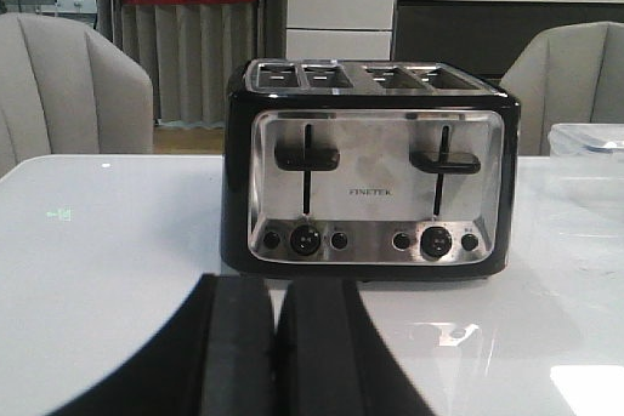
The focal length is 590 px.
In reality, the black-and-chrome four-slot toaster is 0.253 m wide.
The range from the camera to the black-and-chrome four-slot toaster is 0.515 m.
